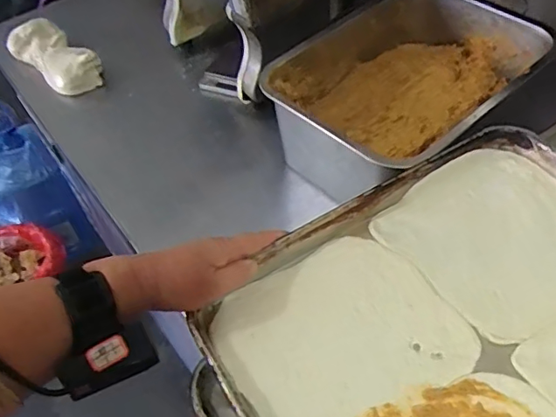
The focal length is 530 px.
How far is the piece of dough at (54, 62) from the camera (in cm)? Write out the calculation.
Endpoints: (19, 25), (96, 89)
Physical size ≈ 17.9 cm
Size in pixels = √((96 − 19)² + (89 − 25)²) = 100 px
Depth = focal length × physical size / size in pixels = 530 × 17.9 / 100 = 94.9 cm
